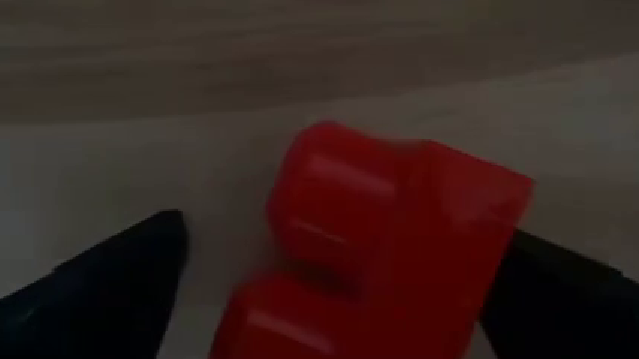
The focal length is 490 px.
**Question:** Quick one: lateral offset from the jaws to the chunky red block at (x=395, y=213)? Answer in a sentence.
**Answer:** The left/right gap between the gripper fingers and the chunky red block measures 1 cm to the right.

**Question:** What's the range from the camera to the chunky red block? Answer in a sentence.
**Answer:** From where the picture was taken, the chunky red block is about 8 cm away.

